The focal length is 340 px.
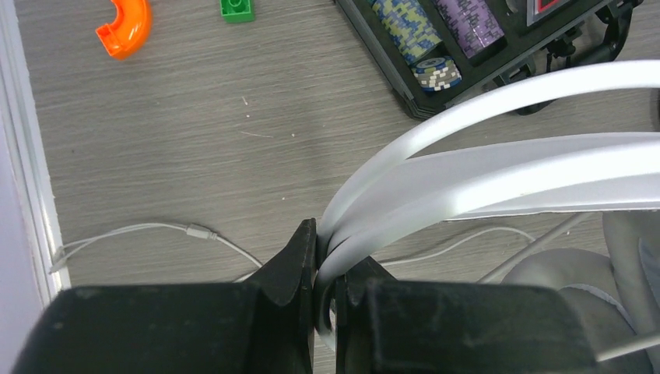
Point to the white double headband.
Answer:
(506,172)

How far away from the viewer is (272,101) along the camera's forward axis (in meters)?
0.38

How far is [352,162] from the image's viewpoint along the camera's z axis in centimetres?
38.5

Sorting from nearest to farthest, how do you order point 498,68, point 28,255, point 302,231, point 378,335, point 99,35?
point 378,335 < point 302,231 < point 498,68 < point 99,35 < point 28,255

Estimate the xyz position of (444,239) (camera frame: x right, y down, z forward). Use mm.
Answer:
(132, 58, 388)

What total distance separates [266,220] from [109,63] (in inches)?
10.05

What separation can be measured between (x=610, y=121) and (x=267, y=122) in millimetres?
389

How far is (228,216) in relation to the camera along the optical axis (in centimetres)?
39.1

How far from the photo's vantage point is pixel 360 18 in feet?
1.07

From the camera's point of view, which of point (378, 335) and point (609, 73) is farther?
point (609, 73)

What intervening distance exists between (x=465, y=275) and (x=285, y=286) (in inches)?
14.28

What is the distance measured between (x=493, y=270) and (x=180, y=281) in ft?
1.20

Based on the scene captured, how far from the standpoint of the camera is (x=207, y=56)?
0.38m

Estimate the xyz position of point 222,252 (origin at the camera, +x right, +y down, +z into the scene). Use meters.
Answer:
(-0.126, 0.074, 0.393)

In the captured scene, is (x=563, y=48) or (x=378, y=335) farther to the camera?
(x=563, y=48)

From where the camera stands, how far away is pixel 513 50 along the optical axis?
32.3 centimetres

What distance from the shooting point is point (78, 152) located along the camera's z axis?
38.9cm

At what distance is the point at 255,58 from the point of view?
0.38m
